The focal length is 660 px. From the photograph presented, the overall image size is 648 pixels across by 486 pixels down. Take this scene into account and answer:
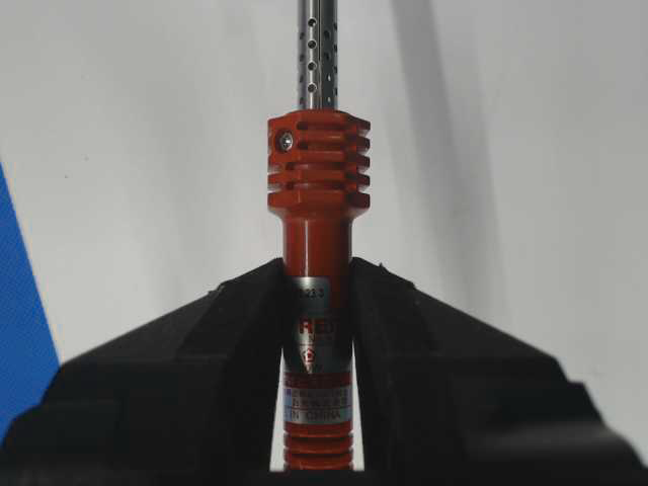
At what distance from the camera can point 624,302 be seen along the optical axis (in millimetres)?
241

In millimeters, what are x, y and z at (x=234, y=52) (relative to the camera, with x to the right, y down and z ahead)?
(-27, -64, 211)

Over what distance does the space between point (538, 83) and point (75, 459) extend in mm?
197

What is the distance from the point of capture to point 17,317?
0.232m

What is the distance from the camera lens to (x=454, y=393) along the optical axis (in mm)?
77

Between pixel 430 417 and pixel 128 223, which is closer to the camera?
pixel 430 417

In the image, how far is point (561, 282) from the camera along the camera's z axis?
238 mm

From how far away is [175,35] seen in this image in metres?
0.209

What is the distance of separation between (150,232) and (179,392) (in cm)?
15.5

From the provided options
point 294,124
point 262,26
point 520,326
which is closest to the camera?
point 294,124

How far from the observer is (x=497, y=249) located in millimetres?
233

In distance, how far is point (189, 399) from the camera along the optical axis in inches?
2.97

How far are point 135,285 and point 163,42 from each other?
82mm

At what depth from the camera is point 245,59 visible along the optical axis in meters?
0.212

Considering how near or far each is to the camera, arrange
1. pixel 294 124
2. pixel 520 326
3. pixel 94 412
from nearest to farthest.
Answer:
pixel 94 412, pixel 294 124, pixel 520 326

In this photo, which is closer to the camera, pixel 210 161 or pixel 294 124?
pixel 294 124

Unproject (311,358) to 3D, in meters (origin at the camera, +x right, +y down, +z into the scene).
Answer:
(-0.002, 0.024, 0.149)

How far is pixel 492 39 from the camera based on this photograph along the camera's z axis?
8.48 inches

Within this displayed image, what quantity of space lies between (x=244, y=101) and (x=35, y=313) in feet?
0.343

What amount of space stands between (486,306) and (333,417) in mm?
108

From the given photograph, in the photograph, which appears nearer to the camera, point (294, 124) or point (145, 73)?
point (294, 124)

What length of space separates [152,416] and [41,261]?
6.69 inches

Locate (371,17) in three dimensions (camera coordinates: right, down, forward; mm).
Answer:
(16, -75, 211)
